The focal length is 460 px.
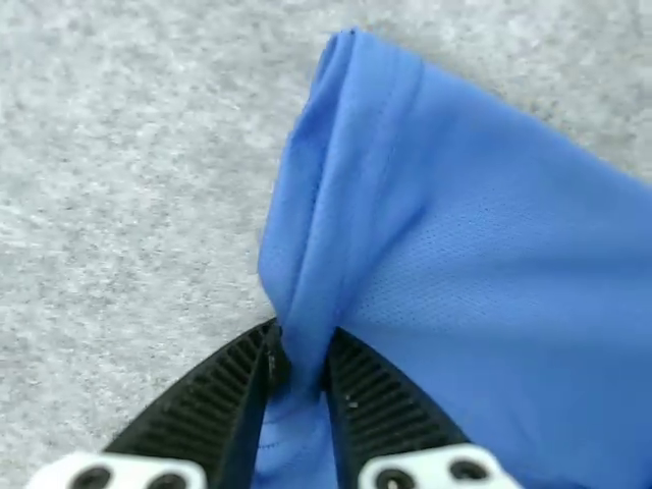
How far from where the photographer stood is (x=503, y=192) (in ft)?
0.45

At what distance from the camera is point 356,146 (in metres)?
0.13

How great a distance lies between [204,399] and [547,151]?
0.376 ft

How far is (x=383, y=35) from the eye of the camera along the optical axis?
13.5cm

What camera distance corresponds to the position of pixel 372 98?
12.5 cm

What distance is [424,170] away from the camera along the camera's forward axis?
0.13 metres

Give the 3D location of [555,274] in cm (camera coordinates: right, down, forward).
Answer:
(7.3, 1.0, 14.2)

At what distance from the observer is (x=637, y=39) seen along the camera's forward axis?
0.14 m

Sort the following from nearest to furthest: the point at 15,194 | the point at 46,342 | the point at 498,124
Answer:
the point at 498,124, the point at 15,194, the point at 46,342

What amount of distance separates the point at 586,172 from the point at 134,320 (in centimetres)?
15.7

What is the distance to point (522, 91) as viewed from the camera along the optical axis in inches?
5.53

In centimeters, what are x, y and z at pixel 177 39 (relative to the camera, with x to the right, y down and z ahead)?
(-4.0, -5.9, 13.6)

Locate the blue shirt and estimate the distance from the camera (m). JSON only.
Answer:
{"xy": [479, 255], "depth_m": 0.139}

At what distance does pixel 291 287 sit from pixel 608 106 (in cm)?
11.1

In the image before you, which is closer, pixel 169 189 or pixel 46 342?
pixel 169 189

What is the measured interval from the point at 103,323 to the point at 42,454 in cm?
7.4

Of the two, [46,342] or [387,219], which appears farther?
[46,342]

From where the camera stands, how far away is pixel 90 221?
15.6 cm
